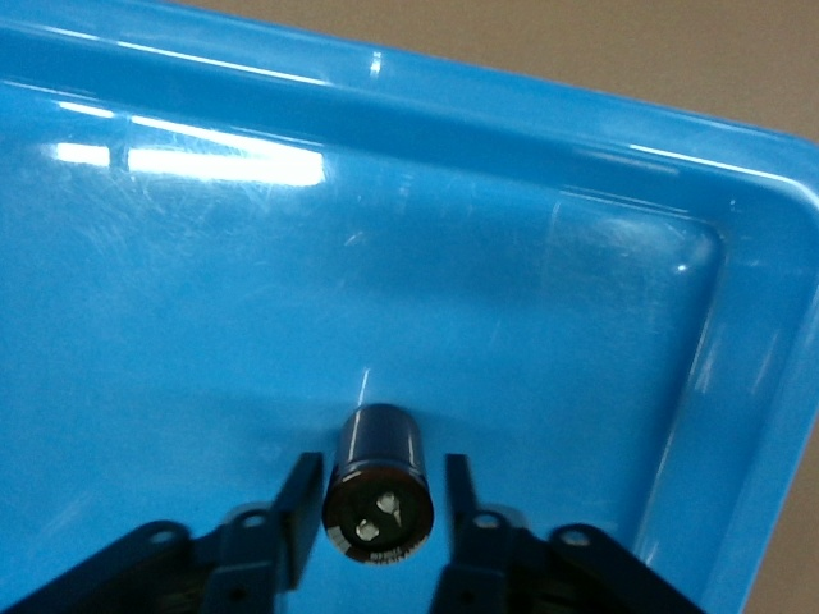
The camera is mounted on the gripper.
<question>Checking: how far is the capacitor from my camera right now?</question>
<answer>About 0.132 metres from the camera.</answer>
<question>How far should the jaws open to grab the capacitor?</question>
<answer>My estimate is 0.026 metres.</answer>
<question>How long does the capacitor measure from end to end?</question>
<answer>0.052 metres end to end.</answer>
